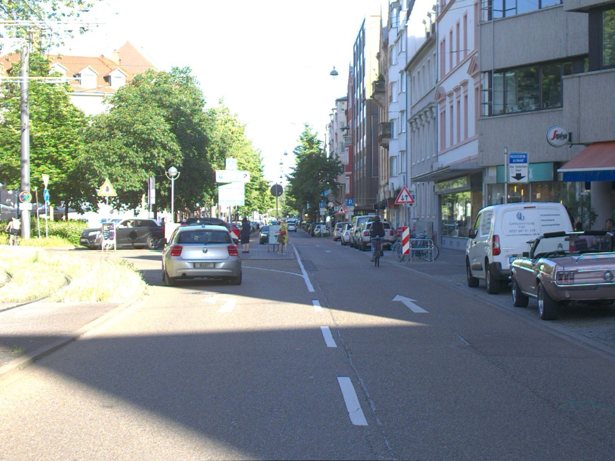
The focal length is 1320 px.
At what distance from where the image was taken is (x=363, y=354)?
1495cm

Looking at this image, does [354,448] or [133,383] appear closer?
[354,448]

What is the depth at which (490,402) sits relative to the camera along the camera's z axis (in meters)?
11.2

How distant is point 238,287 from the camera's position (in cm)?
2857

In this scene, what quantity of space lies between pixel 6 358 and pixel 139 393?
282cm

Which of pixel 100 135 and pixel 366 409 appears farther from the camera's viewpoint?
pixel 100 135

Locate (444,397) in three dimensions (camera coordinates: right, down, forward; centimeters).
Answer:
(120, 145, 1154)

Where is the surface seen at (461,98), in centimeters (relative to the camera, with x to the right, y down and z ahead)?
(794, -678, 6816)

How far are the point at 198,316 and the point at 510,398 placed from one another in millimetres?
9459

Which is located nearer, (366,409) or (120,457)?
(120,457)

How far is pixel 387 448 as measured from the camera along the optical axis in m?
8.94

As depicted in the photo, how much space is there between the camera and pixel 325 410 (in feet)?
34.6

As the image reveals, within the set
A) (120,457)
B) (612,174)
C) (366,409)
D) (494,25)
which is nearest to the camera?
(120,457)

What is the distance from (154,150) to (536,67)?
2547 cm

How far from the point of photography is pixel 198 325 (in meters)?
18.7

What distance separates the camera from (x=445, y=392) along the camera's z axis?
11.7 metres

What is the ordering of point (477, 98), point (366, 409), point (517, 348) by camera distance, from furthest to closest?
point (477, 98)
point (517, 348)
point (366, 409)

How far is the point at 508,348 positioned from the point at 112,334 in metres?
5.20

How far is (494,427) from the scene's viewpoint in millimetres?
9995

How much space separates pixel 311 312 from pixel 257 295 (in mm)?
4563

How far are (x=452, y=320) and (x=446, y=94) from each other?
175 feet

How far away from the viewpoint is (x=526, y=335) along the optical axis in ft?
57.8

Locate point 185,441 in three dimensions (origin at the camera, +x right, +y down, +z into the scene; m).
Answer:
(-0.84, 1.45, 9.12)
